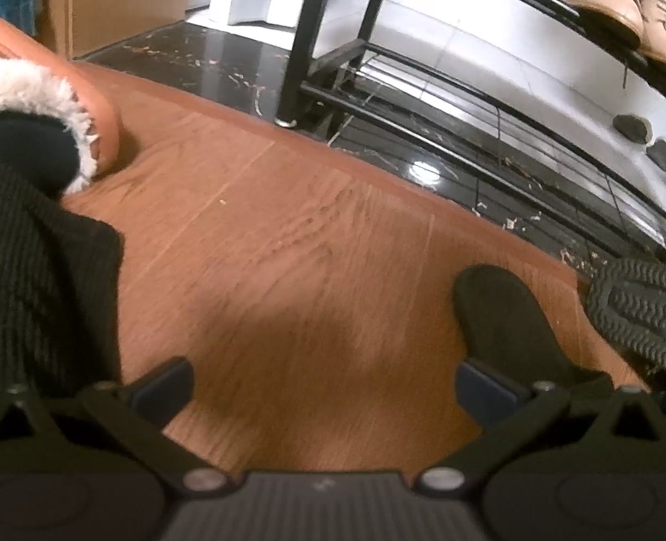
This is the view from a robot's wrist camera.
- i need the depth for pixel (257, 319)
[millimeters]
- approximately 277 millimeters
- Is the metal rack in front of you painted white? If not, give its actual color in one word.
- Black.
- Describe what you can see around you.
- My gripper is over a reddish-brown wood-look floor, with a dark slipper lying to the right and a sole-up piece of footwear beside it. On the left are dark ribbed fabric and a tan item with fluffy, cream-colored lining. A black metal rack with shoes on it stands on glossy dark flooring at the back.
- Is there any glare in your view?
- Yes, a bright light is reflected in the glossy dark floor beneath the rack.
